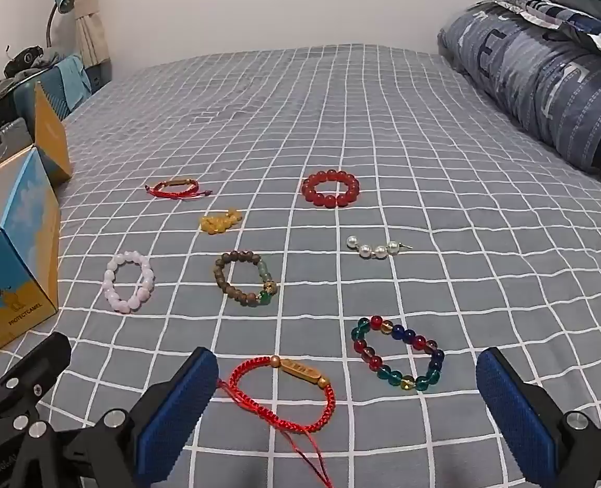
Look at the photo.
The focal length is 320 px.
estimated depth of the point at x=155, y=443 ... 6.4 cm
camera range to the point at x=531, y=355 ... 19.1 cm
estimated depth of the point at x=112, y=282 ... 29.4 cm
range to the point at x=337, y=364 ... 21.3 cm
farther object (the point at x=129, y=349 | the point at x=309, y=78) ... The point at x=309, y=78
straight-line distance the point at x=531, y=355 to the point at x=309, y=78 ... 90.5 cm
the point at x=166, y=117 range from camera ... 74.2 cm
